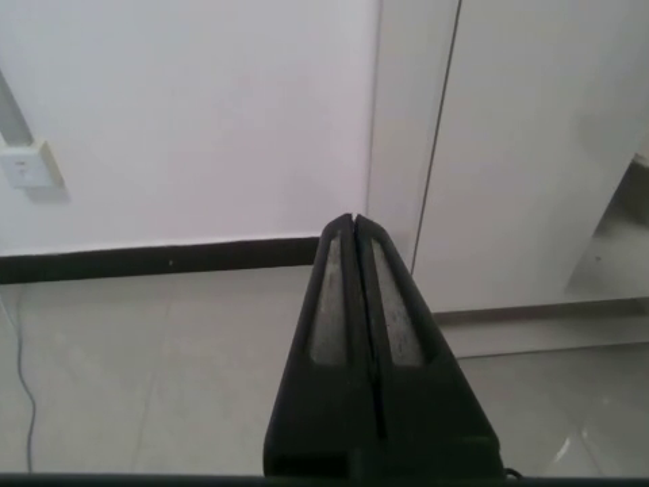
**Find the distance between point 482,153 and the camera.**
54.4 cm

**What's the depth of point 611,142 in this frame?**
56.4 cm

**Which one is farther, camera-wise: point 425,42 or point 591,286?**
Point 591,286

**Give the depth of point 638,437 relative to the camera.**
76.7 cm

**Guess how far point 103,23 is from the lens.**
65.8 cm

